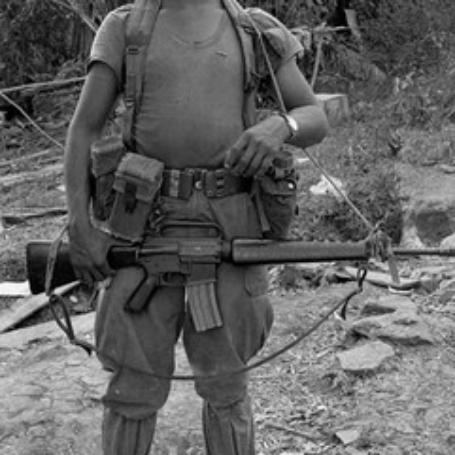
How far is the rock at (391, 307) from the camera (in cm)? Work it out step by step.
Opposite edges: (359, 311), (416, 307)
Physical span ≈ 30.6 cm
Span in pixels = sqrt((416 - 359)^2 + (311 - 307)^2) = 57 px
Focal length ≈ 910 px
Depth = focal length * physical span / span in pixels = 910 * 30.6 / 57 = 488.5 cm
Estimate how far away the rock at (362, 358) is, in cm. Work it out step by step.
Opposite edges: (338, 364), (394, 350)
Physical span ≈ 26.4 cm
Span in pixels = sqrt((394 - 338)^2 + (364 - 350)^2) = 58 px
Depth = focal length * physical span / span in pixels = 910 * 26.4 / 58 = 414.2 cm
